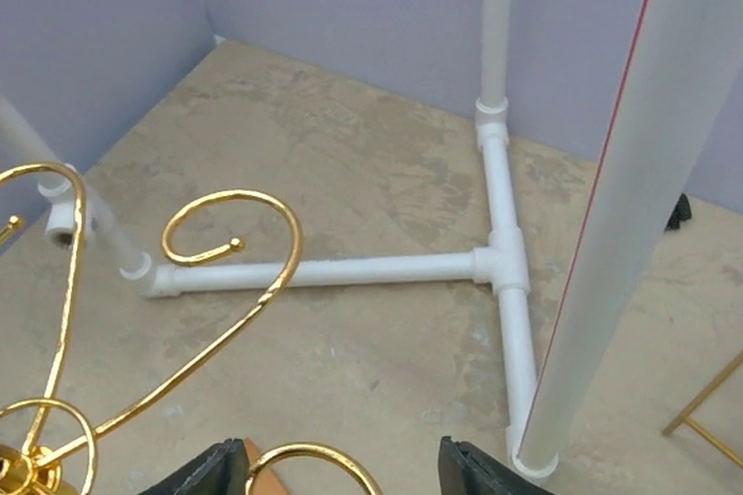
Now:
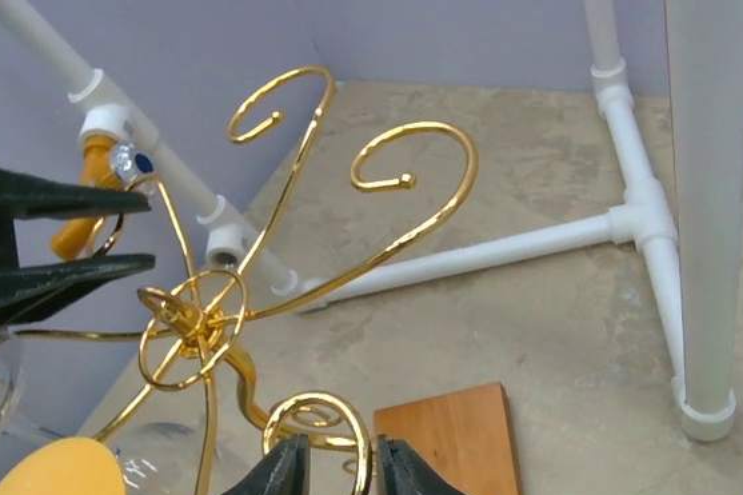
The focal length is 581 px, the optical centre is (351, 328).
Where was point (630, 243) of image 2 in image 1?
[487, 285]
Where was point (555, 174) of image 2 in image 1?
[428, 197]
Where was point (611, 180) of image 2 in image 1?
[479, 216]
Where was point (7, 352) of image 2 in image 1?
moved
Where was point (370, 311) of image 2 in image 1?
[226, 308]
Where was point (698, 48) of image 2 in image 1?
[614, 230]
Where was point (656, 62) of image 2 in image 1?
[535, 109]
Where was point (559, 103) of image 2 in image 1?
[441, 123]
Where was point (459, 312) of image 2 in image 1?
[319, 326]
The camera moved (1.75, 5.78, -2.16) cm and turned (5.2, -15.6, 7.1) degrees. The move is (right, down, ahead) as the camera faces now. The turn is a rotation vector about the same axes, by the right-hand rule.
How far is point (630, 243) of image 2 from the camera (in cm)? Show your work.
Match in image 1: (487, 285)
Lens distortion: small
Corrected for the turn = (487, 285) rotated by (-5.2, 15.6, -7.1) degrees = (665, 307)
Parallax in y = 307 - 243 = 64 px
Pixels from centre = 307 - 328 = -21 px
Depth = (focal length * move down - pixels from centre * move ahead) / parallax = (581 * 5.78 - (-21) * (-2.16)) / 64 = (3358.18 - 45.36) / 64 = 3312.82 / 64 = 51.8 cm
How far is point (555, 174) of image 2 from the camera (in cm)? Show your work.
Match in image 1: (428, 197)
Lens distortion: small
Corrected for the turn = (428, 197) rotated by (-5.2, 15.6, -7.1) degrees = (581, 225)
Parallax in y = 225 - 174 = 51 px
Pixels from centre = 225 - 328 = -103 px
Depth = (focal length * move down - pixels from centre * move ahead) / parallax = (581 * 5.78 - (-103) * (-2.16)) / 51 = (3358.18 - 222.48) / 51 = 3135.7 / 51 = 61.5 cm
